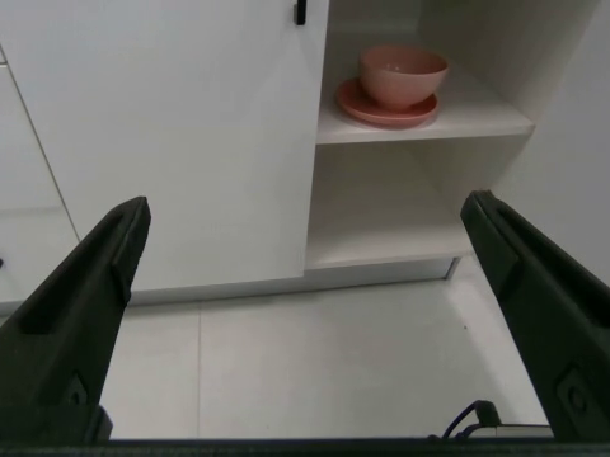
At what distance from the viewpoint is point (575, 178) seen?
656 mm

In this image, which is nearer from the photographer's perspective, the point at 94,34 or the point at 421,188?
the point at 94,34

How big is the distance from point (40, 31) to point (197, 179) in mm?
268

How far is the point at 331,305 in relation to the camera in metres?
0.896

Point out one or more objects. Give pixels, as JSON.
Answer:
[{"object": "bowl", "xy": [402, 74]}]

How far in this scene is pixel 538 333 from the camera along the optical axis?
0.317 feet

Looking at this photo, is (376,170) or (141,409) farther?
(376,170)

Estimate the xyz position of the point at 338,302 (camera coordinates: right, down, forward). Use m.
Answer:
(0.072, 0.162, 0.903)

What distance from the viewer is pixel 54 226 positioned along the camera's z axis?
640mm

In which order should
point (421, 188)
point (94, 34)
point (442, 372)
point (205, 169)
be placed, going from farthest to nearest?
1. point (421, 188)
2. point (442, 372)
3. point (205, 169)
4. point (94, 34)

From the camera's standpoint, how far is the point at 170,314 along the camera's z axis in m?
0.848

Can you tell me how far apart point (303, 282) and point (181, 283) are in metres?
0.269

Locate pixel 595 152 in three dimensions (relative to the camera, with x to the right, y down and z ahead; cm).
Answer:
(41.7, -10.9, 62.2)

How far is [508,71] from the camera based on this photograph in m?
0.759

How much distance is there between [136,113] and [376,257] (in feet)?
1.736

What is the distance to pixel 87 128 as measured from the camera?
1.801 ft

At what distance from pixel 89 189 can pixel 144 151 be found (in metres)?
0.110

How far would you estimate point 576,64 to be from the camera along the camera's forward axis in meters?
0.632
